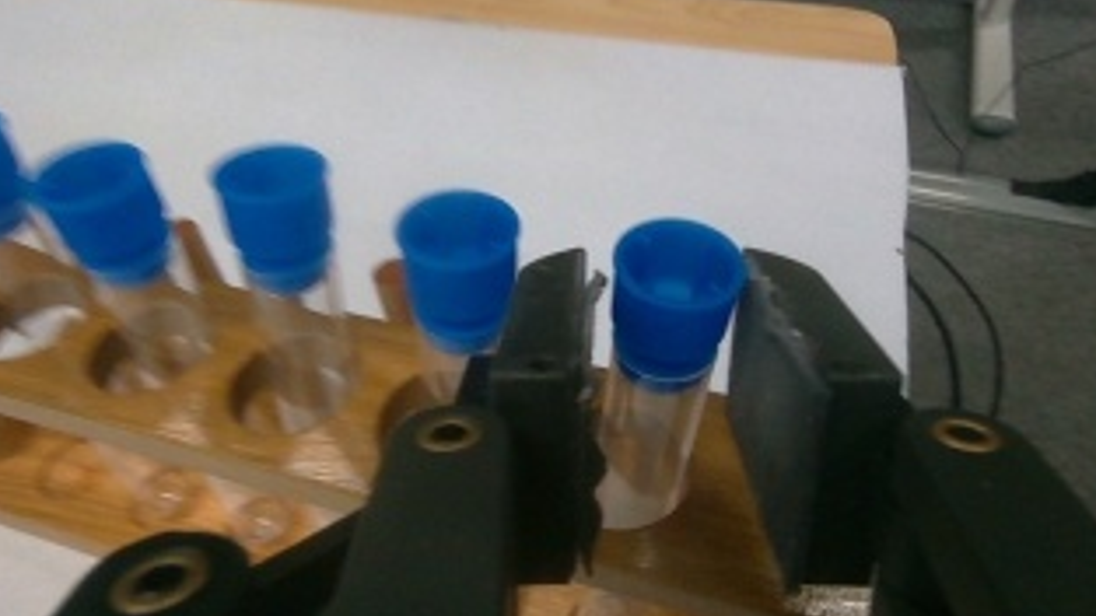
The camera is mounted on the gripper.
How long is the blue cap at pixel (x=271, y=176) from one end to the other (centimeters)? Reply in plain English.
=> The overall length of the blue cap at pixel (x=271, y=176) works out to 2.2 centimetres.
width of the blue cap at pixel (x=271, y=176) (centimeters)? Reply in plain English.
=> The estimated width of the blue cap at pixel (x=271, y=176) is 1.4 centimetres.
